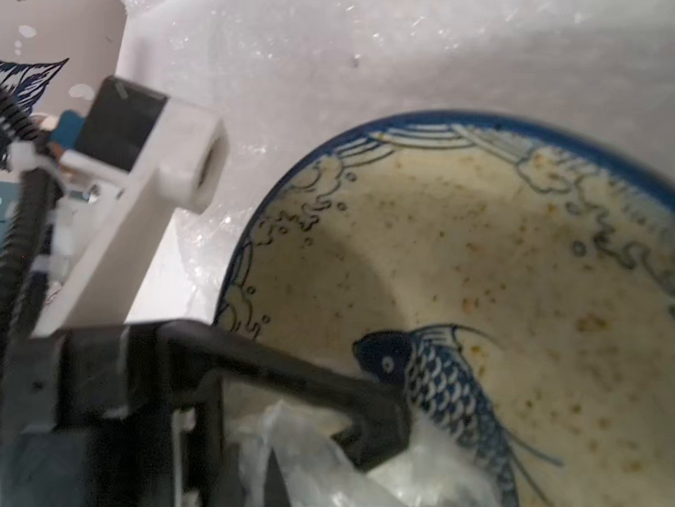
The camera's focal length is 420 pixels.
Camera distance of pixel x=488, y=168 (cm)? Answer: 12.3
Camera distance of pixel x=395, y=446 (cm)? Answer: 14.2
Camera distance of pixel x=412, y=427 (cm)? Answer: 14.6
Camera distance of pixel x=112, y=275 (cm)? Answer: 12.7
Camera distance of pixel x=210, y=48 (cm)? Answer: 26.6
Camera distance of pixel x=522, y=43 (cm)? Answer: 14.2
